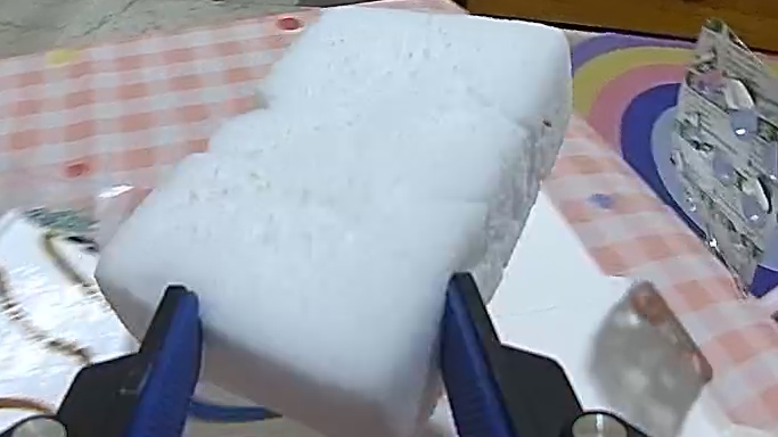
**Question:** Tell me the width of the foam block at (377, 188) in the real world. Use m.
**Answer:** Approximately 0.067 m

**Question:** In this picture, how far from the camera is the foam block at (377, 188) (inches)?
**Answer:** Approximately 5.1 in

